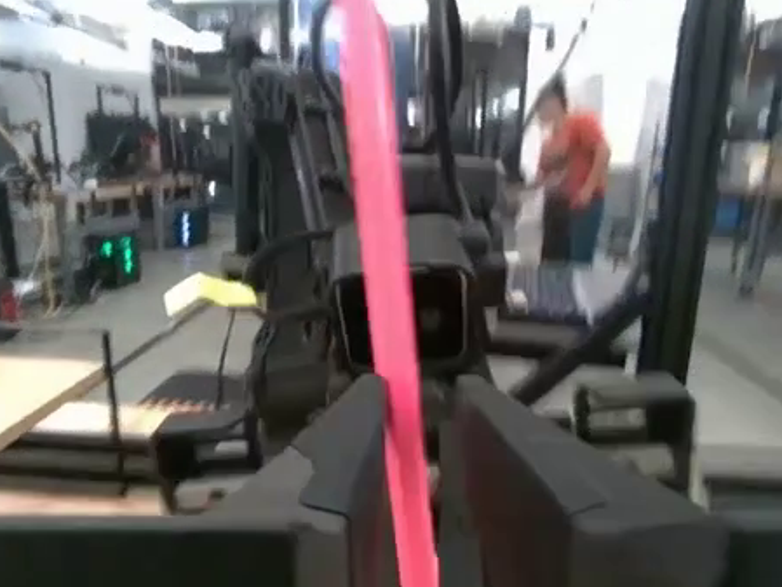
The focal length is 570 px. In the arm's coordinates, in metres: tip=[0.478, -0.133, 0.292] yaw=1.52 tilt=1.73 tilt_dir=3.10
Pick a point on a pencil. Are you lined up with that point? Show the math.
Pencil: at (377, 230)
Spot straight below the gripper: (415, 570)
Error right in the image ≈ -0.010 m
Error up in the image ≈ 0.000 m
Image right, in the arm's axes = (cos(yaw), sin(yaw)) = (cos(1.52), sin(1.52)) = (0.051, 0.999)
Image up, in the arm's axes = (-sin(yaw), cos(yaw)) = (-0.999, 0.051)
Move = error right × image right + error up × image up = -0.010 × (0.051, 0.999) + 0.000 × (-0.999, 0.051) = (-0.001, -0.010) m
New position = tip + move = (0.478, -0.133) + (-0.001, -0.010) = (0.477, -0.143) m
Distance to move = √((-0.001)² + (-0.010)²) = 0.010 m
Lined up (within 0.02 m)? 0.010 < 0.02, so yes
